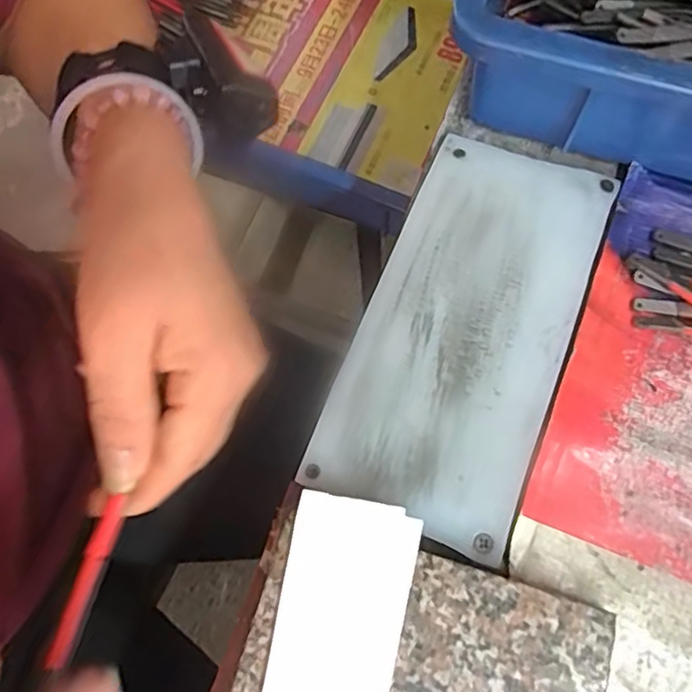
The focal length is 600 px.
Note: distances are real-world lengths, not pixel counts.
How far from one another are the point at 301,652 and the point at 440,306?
0.161 metres

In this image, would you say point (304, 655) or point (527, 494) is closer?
point (304, 655)

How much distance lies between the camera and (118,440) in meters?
0.211

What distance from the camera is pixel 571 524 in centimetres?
26.1

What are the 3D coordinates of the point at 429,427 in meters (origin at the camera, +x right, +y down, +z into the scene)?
(0.038, 0.037, 0.271)

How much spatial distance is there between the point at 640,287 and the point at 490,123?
117 millimetres

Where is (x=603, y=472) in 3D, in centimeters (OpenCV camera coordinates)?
(11.4, 5.6, 26.7)

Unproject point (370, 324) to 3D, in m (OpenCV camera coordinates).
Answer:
(0.012, -0.010, 0.290)

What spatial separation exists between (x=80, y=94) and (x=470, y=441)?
0.744 ft

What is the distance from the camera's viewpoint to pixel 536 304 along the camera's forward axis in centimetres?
28.8

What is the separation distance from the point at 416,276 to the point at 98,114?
0.520 feet

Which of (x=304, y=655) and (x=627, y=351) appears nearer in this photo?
(x=304, y=655)

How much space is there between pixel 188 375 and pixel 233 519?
81.5cm

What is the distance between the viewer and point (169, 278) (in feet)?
0.691

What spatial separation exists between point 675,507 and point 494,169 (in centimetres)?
18.3

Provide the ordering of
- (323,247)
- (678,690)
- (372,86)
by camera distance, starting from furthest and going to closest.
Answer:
(323,247) → (372,86) → (678,690)

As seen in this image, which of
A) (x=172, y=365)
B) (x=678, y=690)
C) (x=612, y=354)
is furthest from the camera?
(x=612, y=354)

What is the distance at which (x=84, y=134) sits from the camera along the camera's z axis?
0.255 metres

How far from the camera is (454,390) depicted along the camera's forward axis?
0.276 metres

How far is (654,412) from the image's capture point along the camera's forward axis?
27.4cm

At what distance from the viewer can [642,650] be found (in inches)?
9.65

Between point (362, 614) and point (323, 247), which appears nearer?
point (362, 614)

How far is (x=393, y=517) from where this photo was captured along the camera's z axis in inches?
9.38
